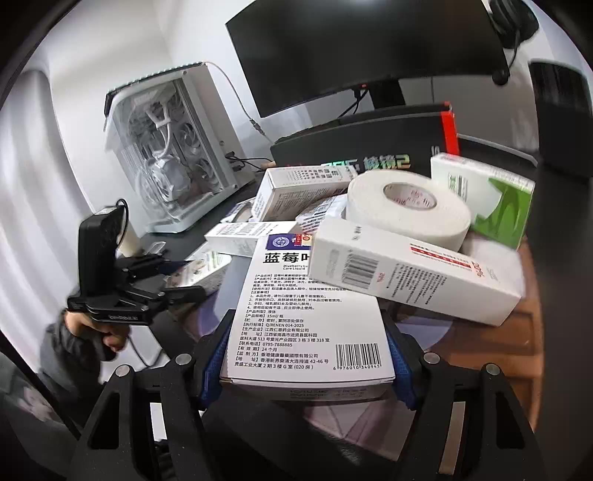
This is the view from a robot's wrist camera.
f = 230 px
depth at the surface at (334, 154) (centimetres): 25.1
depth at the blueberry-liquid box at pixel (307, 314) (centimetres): 10.3
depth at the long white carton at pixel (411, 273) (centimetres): 9.8
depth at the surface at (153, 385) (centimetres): 6.0
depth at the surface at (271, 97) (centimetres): 49.3
